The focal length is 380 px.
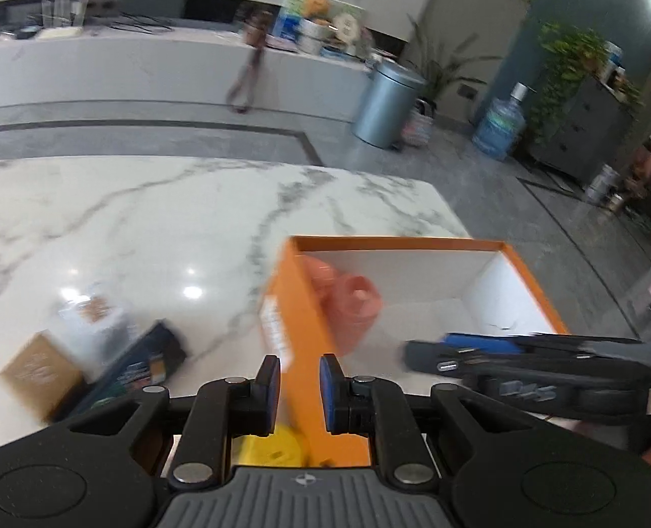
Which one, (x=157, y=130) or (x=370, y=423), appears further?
(x=157, y=130)

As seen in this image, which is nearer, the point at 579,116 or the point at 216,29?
the point at 216,29

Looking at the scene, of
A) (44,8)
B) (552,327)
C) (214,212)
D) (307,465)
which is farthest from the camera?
(44,8)

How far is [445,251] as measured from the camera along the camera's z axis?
0.391 metres

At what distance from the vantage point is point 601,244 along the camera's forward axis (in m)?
2.154

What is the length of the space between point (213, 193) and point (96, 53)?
50.24 inches

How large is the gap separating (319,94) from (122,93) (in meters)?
0.911

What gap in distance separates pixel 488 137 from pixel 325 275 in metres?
2.426

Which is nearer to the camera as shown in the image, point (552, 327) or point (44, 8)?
point (552, 327)

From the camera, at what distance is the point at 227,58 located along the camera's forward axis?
1397mm

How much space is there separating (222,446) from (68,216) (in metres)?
0.427

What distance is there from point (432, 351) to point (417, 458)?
127 mm

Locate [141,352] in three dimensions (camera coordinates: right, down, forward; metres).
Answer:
(-0.146, 0.070, 0.267)

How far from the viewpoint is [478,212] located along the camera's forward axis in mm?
1644

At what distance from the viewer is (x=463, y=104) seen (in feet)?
7.431

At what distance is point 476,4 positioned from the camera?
1.671 meters

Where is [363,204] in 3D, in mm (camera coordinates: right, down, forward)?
(59, -92, 580)

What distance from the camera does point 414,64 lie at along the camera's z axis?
1895mm

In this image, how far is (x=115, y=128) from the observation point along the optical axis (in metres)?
1.199

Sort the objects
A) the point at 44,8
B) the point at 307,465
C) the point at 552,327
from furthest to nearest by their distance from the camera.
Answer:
the point at 44,8 > the point at 552,327 > the point at 307,465

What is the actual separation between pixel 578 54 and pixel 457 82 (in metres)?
0.941

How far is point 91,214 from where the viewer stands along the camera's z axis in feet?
1.264

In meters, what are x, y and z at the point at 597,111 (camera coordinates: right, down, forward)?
(2.120, -1.181, 2.158)
